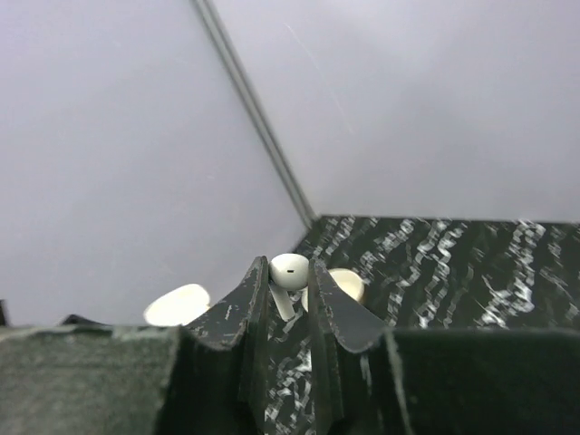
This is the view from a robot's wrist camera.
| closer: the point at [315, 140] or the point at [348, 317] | The point at [348, 317]. |
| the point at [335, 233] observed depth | 36 inches. |
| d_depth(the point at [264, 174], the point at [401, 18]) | 14 inches. |
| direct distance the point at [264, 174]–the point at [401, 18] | 19 inches. |
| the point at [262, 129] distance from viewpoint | 35 inches. |
